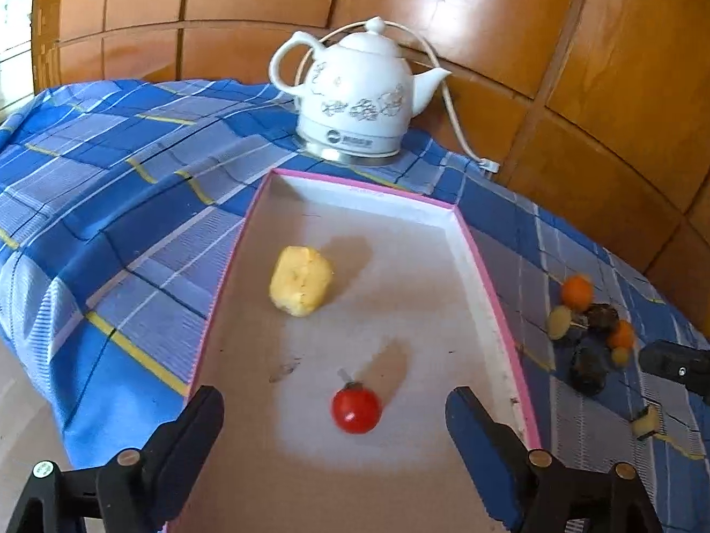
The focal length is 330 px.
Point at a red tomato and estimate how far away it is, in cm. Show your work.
Position in the image: (356, 410)
Opposite edges: (342, 429), (369, 389)
Size in pixels = √((369 - 342)² + (429 - 389)²) = 48 px
Actual size ≈ 2.3 cm
Distance from the camera = focal length × actual size / size in pixels = 330 × 2.3 / 48 = 15.8 cm
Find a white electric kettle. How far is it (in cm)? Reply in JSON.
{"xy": [359, 95], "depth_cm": 33.3}
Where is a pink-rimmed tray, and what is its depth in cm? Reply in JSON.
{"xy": [290, 497], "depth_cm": 14.0}
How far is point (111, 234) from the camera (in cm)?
20.6
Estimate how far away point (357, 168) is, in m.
0.386
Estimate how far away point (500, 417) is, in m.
0.187
